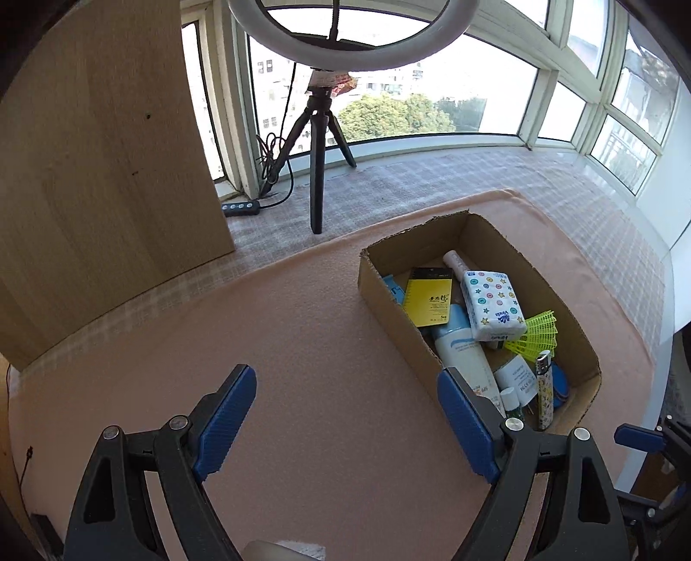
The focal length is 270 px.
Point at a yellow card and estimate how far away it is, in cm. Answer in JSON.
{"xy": [430, 299], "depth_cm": 26.3}
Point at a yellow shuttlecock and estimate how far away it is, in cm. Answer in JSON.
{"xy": [535, 332], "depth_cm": 21.8}
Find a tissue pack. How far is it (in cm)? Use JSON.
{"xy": [492, 304], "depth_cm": 22.7}
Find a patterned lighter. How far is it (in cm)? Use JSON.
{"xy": [545, 390], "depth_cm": 19.0}
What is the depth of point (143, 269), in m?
0.27
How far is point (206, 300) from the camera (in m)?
0.29
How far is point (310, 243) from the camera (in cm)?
34.2
